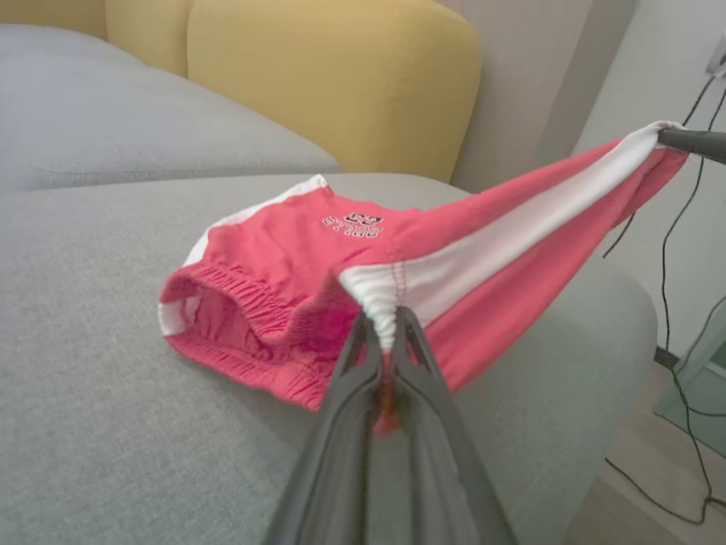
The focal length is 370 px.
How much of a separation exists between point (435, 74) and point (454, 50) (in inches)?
2.70

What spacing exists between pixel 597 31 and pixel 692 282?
622mm

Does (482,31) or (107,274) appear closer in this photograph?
(107,274)

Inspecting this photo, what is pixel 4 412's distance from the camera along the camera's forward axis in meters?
0.16

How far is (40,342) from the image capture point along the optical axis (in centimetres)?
19.4

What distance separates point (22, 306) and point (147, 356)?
82 millimetres

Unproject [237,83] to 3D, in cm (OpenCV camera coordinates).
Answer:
(-39.5, -59.6, 120.6)

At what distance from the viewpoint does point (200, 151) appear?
64.4cm

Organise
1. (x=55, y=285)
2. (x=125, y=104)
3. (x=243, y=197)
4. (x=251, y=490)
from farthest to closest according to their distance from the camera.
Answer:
(x=125, y=104), (x=243, y=197), (x=55, y=285), (x=251, y=490)

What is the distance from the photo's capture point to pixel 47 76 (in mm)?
851

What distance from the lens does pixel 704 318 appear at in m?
0.81

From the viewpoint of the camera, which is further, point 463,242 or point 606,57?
point 606,57

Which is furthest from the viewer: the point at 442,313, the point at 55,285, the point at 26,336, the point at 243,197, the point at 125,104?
the point at 125,104

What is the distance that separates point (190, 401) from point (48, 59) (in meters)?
1.28

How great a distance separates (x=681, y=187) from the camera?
0.81 m

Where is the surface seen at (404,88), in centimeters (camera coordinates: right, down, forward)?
(8.9, -38.1, 77.8)

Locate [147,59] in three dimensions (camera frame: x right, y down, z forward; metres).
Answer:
(-0.978, -0.967, 1.735)

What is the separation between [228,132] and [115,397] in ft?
2.15

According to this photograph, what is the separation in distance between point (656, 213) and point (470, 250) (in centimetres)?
101.5

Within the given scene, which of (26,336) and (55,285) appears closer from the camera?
(26,336)

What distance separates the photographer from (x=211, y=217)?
0.35 meters

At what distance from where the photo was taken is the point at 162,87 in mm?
976

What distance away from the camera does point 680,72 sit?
2.569 ft
